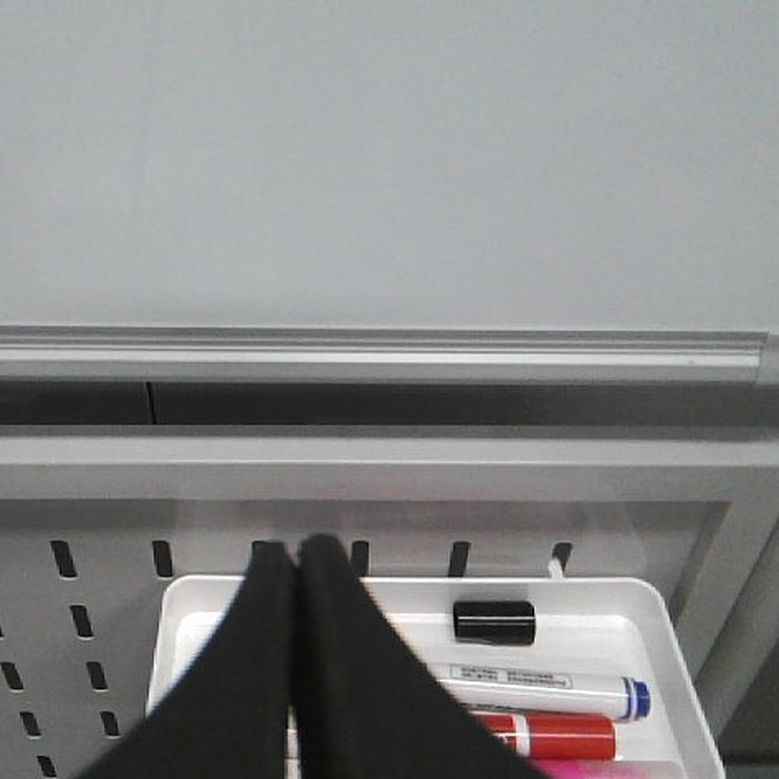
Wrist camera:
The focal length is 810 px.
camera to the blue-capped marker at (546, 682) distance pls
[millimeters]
Approximately 304 millimeters.

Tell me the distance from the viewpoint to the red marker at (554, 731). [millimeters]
It's roughly 286 millimeters from the lens.

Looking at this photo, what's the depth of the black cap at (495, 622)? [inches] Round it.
Roughly 13 inches from the viewpoint.

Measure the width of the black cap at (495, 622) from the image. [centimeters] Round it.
That'd be about 2 centimeters.

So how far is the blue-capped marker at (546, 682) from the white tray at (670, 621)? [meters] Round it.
About 0.05 meters, straight-line.

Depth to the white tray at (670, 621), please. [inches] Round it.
Somewhere near 12 inches.

